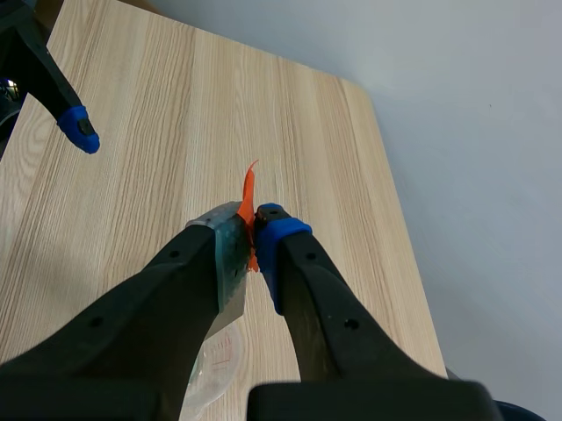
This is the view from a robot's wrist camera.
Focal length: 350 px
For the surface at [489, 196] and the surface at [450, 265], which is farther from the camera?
surface at [450, 265]

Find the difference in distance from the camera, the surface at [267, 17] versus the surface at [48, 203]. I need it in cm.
36.7

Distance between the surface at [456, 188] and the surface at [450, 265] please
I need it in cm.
26.0

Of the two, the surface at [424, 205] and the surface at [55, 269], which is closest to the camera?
surface at [55, 269]

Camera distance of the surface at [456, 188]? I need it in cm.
79.9

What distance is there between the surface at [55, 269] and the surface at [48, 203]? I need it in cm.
7.9

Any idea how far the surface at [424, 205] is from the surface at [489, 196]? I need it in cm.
15.1

